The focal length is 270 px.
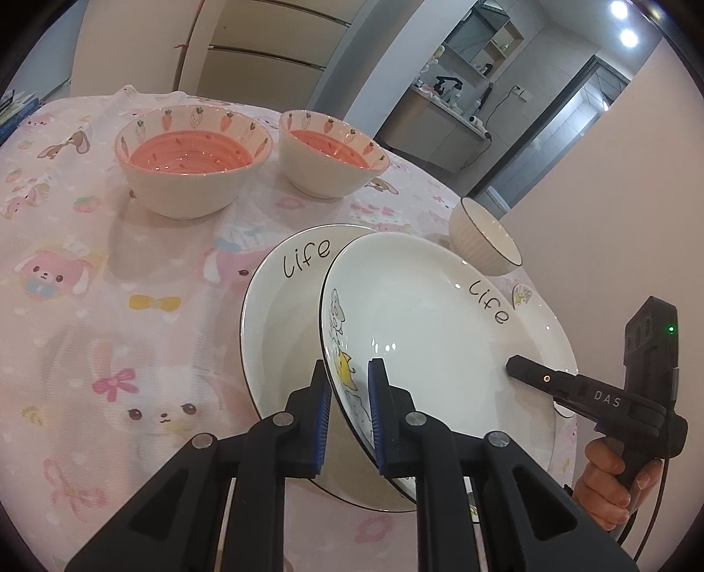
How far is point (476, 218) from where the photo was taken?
0.348m

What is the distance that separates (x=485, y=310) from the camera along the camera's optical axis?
0.717 ft

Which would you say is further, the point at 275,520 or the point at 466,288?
the point at 466,288

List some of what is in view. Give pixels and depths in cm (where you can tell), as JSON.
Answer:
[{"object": "held plate", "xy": [440, 330], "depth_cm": 20.7}, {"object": "tabletop", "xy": [110, 264]}]

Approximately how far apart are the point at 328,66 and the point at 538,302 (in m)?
1.722

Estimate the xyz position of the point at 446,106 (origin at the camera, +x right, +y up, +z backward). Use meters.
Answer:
(0.598, 1.200, -1.313)

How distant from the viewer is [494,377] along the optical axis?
0.644 feet

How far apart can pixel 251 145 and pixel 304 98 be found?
110.1 centimetres

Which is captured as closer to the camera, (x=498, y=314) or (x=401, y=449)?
(x=401, y=449)

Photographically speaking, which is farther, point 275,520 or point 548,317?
point 548,317

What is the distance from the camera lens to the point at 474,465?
0.212 ft

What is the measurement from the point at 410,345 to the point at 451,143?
6.086 ft

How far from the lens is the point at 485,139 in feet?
5.081

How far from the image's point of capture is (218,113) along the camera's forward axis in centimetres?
17.9

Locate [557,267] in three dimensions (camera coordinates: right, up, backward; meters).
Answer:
(0.513, 0.073, -0.529)

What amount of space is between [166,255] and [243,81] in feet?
3.659

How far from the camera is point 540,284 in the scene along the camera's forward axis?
57.4 centimetres

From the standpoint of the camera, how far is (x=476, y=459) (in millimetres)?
65
